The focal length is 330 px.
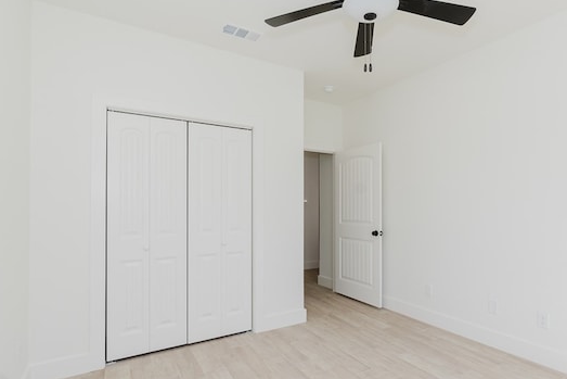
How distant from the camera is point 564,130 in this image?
7.99 feet

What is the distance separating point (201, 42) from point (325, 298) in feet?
11.3

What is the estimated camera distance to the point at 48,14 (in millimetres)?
2655

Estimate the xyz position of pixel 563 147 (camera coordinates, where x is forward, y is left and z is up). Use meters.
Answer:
(2.44, -2.23, 0.34)

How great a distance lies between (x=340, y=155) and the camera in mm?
4682

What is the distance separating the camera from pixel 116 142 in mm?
2856

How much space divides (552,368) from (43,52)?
463 cm

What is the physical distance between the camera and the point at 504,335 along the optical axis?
108 inches

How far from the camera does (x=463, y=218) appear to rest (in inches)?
125

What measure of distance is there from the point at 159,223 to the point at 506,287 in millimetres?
3165

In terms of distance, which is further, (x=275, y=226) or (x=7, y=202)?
(x=275, y=226)

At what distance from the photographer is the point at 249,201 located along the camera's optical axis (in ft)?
11.3

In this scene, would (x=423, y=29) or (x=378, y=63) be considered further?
(x=378, y=63)

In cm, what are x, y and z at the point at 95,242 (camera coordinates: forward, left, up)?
(270, 148, -42)

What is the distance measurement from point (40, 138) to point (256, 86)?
1.89 metres

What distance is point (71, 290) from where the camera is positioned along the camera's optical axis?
262cm

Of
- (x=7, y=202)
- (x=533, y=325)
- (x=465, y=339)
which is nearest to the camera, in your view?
(x=7, y=202)

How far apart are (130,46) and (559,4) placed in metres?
3.46

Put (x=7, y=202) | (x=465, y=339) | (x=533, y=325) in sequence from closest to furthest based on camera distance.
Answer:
(x=7, y=202) → (x=533, y=325) → (x=465, y=339)

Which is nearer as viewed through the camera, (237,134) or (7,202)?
(7,202)

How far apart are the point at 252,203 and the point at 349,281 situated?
6.40 ft

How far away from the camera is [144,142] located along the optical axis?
296cm

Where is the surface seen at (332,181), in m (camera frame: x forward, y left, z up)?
(5.10, -0.78, 0.12)
